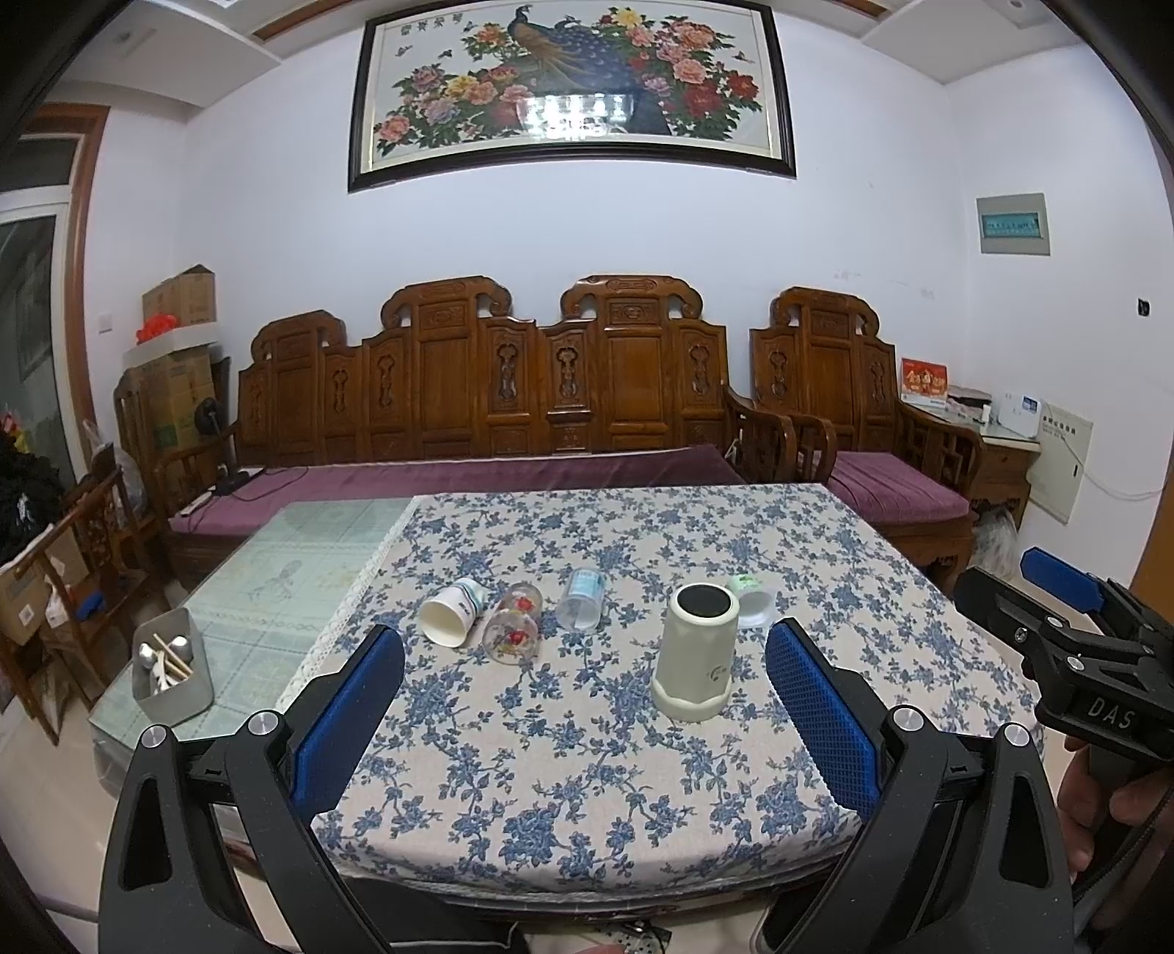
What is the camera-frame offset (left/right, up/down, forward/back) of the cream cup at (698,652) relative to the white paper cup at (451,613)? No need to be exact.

Right: 0.28 m, down: 0.00 m, back: 0.14 m

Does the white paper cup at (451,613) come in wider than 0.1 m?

No

